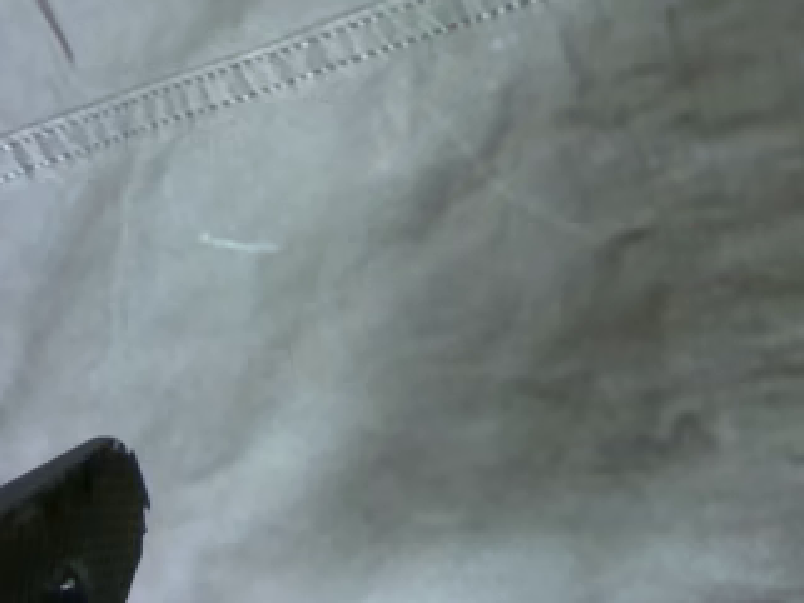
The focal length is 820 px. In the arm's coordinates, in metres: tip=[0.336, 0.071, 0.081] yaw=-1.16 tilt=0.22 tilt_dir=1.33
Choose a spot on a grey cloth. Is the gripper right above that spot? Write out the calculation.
Grey cloth: at (524, 268)
Going straight down, the gripper lands at: (595, 229)
Error right in the image ≈ -0.016 m
Error up in the image ≈ -0.012 m
Image right, in the arm's axes = (cos(yaw), sin(yaw)) = (cos(-1.16), sin(-1.16)) = (0.399, -0.917)
Image up, in the arm's axes = (-sin(yaw), cos(yaw)) = (0.917, 0.399)
Move = error right × image right + error up × image up = -0.016 × (0.399, -0.917) + (-0.012) × (0.917, 0.399) = (-0.017, 0.010) m
New position = tip + move = (0.336, 0.071) + (-0.017, 0.010) = (0.319, 0.081) m
Distance to move = √((-0.017)² + 0.010²) = 0.01972 m
Lined up (within 0.02 m)? 0.01972 < 0.02, so yes
